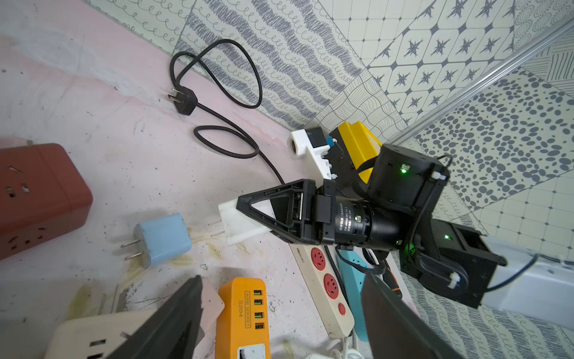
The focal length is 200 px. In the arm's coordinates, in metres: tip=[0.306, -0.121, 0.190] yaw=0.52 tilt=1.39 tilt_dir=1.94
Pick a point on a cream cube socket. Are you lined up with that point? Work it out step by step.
Cream cube socket: at (81, 334)
Where the gripper would land if it went straight down: (160, 354)
Error right in the picture ≈ -0.064 m
Error up in the picture ≈ -0.006 m (as if seen from straight overhead; perspective puts the point's pixel above the landing spot)
Picture right, in the arm's axes = (cos(yaw), sin(yaw)) = (cos(0.52), sin(0.52)) = (0.868, 0.497)
Picture up, in the arm's axes = (-sin(yaw), cos(yaw)) = (-0.497, 0.868)
Move = error right · picture right + error up · picture up = -0.064 · (0.868, 0.497) + (-0.006) · (-0.497, 0.868) = (-0.053, -0.037) m
Goal = tip + move = (0.306, -0.121) + (-0.053, -0.037) = (0.253, -0.158) m
Distance to move = √((-0.053)² + (-0.037)²) = 0.065 m
Lined up (within 0.02 m)? 0.065 ≥ 0.02, so no
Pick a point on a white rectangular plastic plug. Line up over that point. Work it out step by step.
White rectangular plastic plug: at (231, 222)
Where the gripper would land if it went straight down: (160, 354)
Error right in the picture ≈ 0.008 m
Error up in the picture ≈ 0.098 m
Picture right, in the arm's axes = (cos(yaw), sin(yaw)) = (cos(0.52), sin(0.52)) = (0.868, 0.497)
Picture up, in the arm's axes = (-sin(yaw), cos(yaw)) = (-0.497, 0.868)
Move = error right · picture right + error up · picture up = 0.008 · (0.868, 0.497) + 0.098 · (-0.497, 0.868) = (-0.042, 0.089) m
Goal = tip + move = (0.306, -0.121) + (-0.042, 0.089) = (0.264, -0.032) m
Distance to move = √((-0.042)² + 0.089²) = 0.098 m
Lined up to begin with (within 0.02 m)? 0.098 ≥ 0.02, so no
